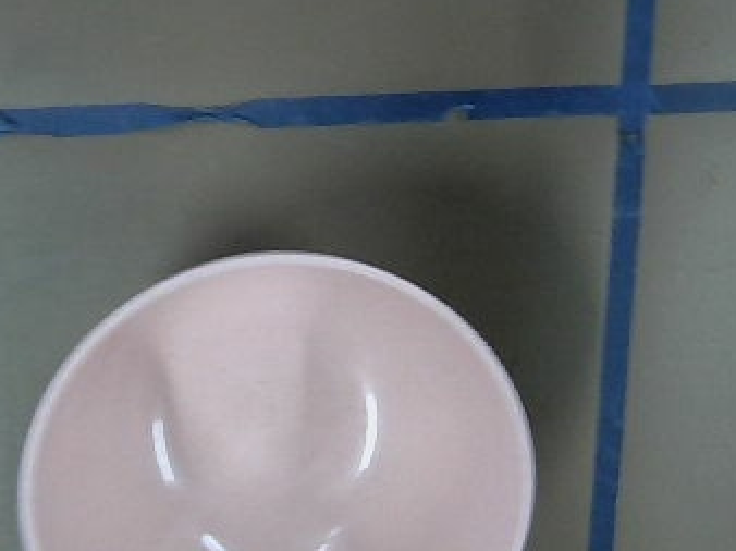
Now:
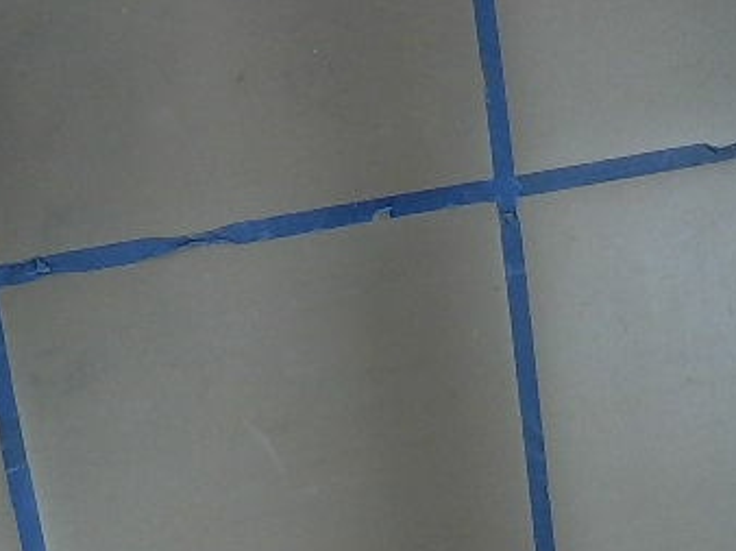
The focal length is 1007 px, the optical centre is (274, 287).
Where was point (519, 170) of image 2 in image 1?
[656, 78]
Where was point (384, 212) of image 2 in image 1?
[461, 110]
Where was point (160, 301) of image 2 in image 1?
[149, 188]
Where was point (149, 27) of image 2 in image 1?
out of view
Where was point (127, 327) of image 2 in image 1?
[103, 216]
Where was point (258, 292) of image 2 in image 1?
[278, 195]
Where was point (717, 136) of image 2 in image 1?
out of view
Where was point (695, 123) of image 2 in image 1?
out of view
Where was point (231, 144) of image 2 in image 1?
out of view
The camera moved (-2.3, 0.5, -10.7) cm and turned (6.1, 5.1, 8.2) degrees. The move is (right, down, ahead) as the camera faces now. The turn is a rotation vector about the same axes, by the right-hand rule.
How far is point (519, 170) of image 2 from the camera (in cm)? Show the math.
Same point in image 1: (656, 78)
Lens distortion: small
Without the rotation = (656, 78) rotated by (-6.1, -5.1, -8.2) degrees = (527, 148)
Disparity in y = 148 - 170 = -22 px
Pixels from centre = 148 - 287 = -139 px
Depth = (focal length * move down - pixels from centre * move ahead) / disparity = (1007 * 0.5 - (-139) * (-10.7)) / (-22) = (503.5 - 1487.3) / (-22) = -983.8 / (-22) = 44.7 cm
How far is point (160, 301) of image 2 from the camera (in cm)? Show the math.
Same point in image 1: (149, 188)
Lens distortion: small
Without the rotation = (149, 188) rotated by (-6.1, -5.1, -8.2) degrees = (52, 320)
Disparity in x = 52 - 160 = -108 px
Pixels from centre = 52 - 274 = -222 px
Depth = (focal length * move right - pixels from centre * move ahead) / disparity = (1007 * (-2.3) - (-222) * (-10.7)) / (-108) = (-2316.1 - 2375.4) / (-108) = -4691.5 / (-108) = 43.4 cm
